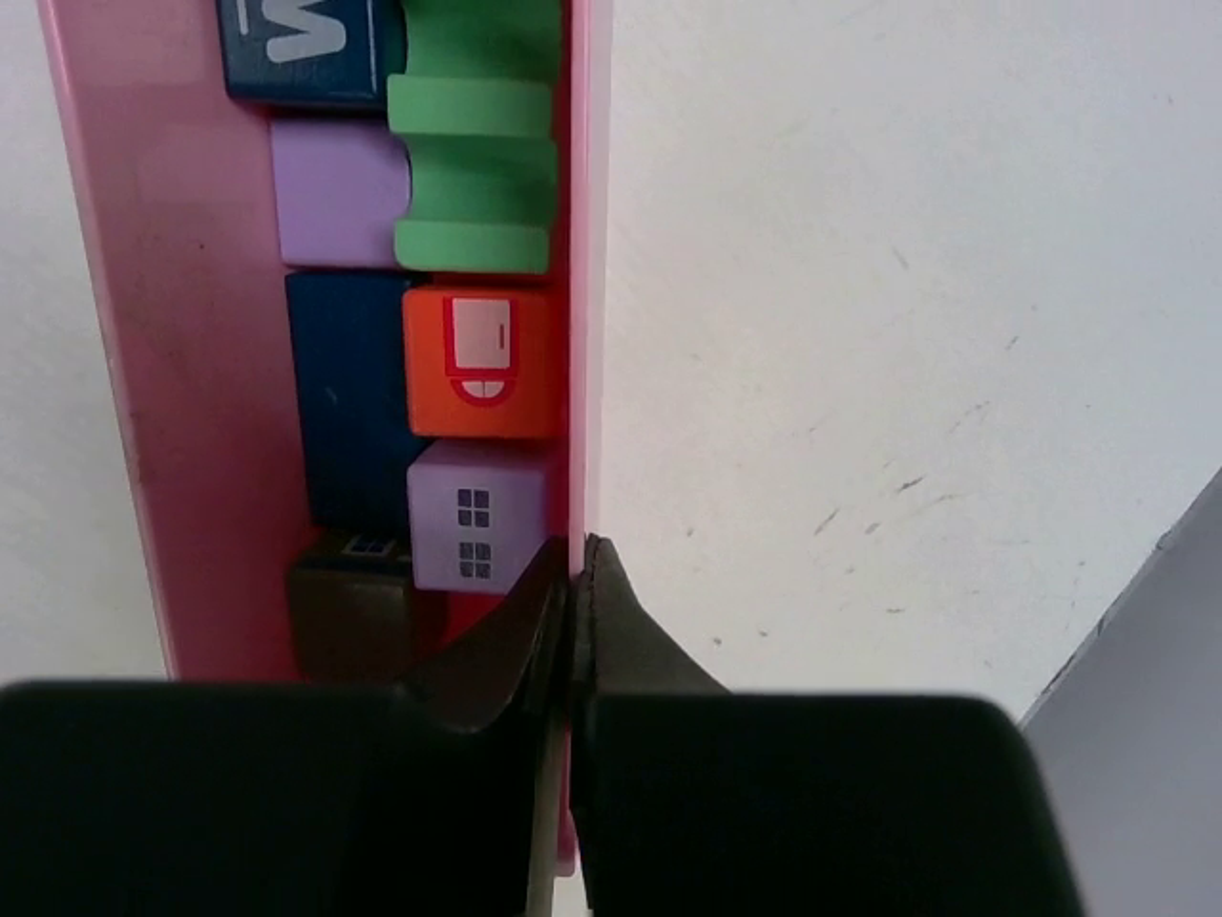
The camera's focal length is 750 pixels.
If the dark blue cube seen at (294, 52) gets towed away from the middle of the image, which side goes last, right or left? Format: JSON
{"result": "right"}

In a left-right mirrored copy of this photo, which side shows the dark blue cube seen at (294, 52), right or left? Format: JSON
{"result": "right"}

